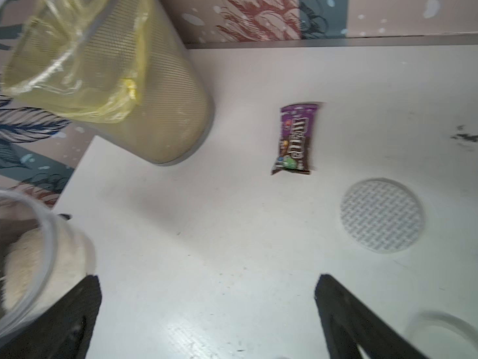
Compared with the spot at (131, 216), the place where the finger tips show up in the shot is lower.
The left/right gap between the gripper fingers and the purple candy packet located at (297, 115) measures 15.1 centimeters to the right.
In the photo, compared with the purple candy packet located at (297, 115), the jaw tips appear lower.
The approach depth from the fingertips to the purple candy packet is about 30.7 centimeters.
